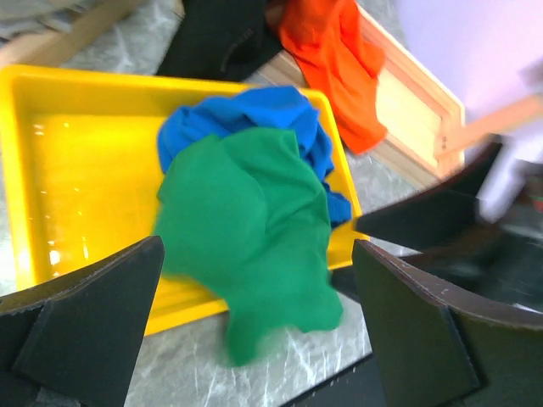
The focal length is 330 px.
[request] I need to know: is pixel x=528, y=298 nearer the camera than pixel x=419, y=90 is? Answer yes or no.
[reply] yes
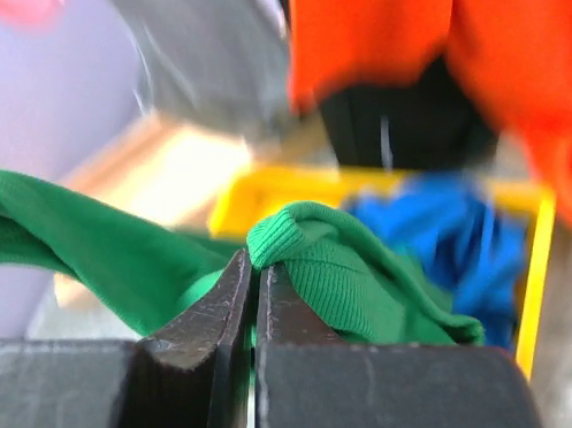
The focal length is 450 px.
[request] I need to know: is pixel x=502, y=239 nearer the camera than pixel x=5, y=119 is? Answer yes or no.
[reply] yes
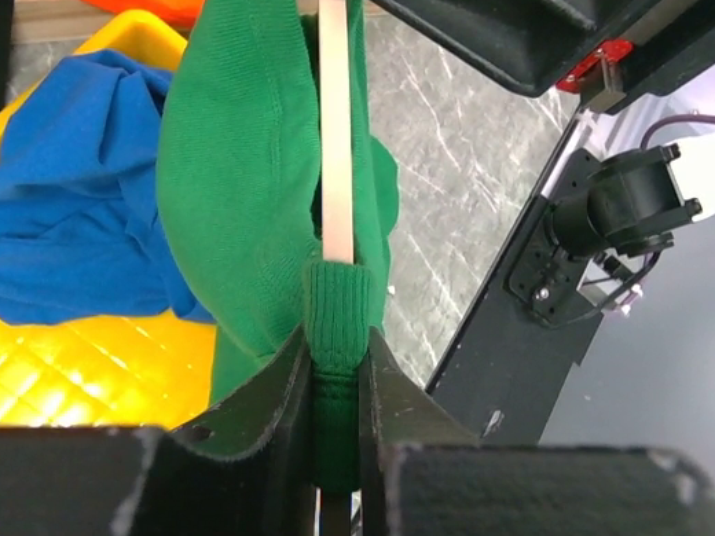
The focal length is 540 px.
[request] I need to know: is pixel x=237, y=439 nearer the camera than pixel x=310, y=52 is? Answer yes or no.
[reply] yes
